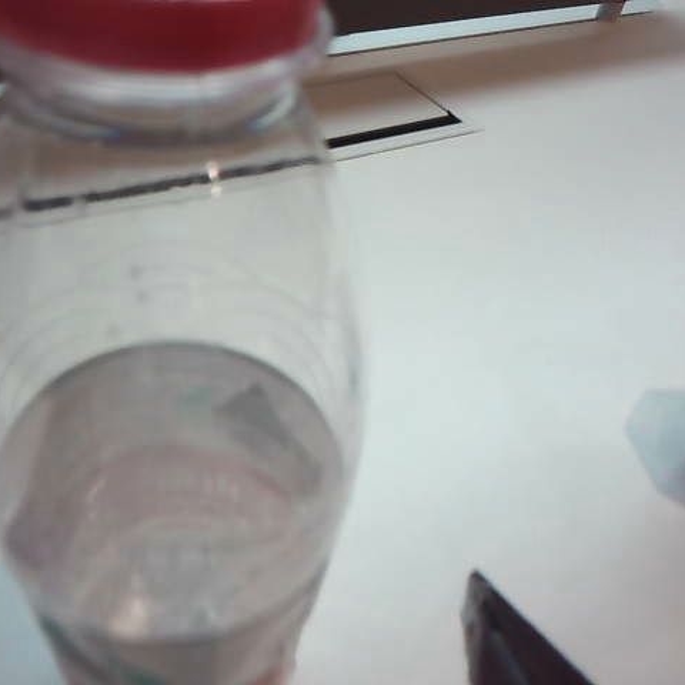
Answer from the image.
> Find the distance between the bottle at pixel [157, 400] and the camera.
A: 30 centimetres B: 45 centimetres
A: 30 centimetres
> How far to the left or right of where the gripper is pointing is the bottle?
A: left: 4 centimetres B: right: 4 centimetres
A: left: 4 centimetres
